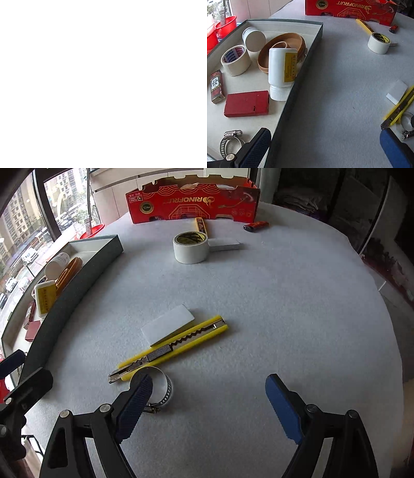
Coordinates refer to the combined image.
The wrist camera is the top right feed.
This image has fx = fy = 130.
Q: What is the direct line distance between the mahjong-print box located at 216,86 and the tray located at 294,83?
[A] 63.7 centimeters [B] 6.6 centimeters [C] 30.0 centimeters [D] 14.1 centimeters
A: D
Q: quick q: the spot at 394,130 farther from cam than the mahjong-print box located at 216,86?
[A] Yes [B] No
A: B
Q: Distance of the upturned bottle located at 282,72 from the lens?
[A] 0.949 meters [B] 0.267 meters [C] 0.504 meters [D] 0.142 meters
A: D
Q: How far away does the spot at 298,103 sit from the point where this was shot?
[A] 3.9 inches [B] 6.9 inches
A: B
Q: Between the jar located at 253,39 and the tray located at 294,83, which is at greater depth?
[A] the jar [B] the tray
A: A
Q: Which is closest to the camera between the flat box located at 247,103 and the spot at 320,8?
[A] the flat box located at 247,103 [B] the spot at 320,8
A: A
